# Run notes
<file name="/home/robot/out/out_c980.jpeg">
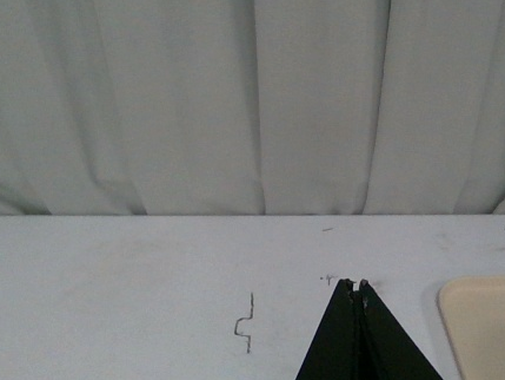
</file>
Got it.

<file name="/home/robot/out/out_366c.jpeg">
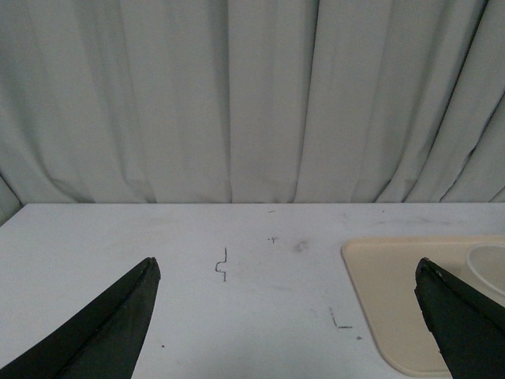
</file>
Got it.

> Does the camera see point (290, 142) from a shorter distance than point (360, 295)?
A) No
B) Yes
A) No
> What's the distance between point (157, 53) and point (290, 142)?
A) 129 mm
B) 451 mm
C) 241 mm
C) 241 mm
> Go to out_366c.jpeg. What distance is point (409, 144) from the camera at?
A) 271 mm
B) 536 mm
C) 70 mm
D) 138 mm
B) 536 mm
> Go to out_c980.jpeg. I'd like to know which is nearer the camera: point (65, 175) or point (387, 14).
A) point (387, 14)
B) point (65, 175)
A) point (387, 14)
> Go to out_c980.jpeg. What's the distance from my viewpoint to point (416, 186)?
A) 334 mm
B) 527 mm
B) 527 mm
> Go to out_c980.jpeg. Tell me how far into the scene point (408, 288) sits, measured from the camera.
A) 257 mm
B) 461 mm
B) 461 mm
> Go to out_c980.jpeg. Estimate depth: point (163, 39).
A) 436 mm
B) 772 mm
A) 436 mm
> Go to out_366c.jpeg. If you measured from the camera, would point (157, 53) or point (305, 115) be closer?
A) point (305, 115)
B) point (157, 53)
B) point (157, 53)
